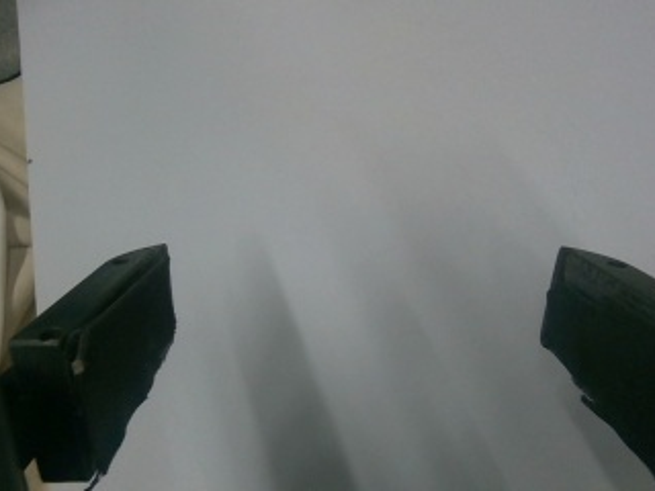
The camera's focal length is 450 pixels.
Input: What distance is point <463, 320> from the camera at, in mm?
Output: about 140 millimeters
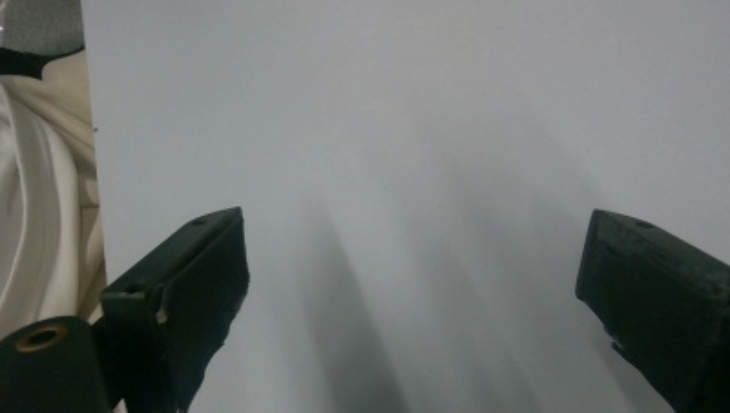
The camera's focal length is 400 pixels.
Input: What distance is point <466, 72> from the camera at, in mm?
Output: about 180 millimeters
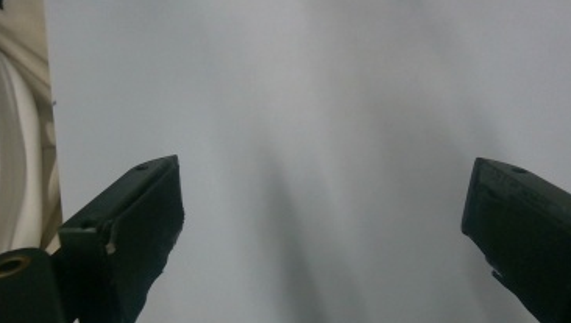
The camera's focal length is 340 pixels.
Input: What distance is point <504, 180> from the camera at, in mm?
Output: about 78 millimeters
